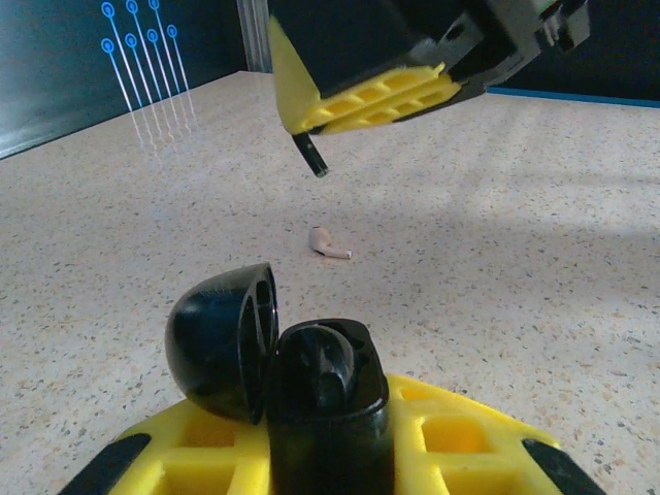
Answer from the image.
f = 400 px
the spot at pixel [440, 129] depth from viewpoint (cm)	44.3
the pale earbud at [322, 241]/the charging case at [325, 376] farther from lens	pale earbud
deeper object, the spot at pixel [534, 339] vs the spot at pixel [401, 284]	spot at pixel [401, 284]
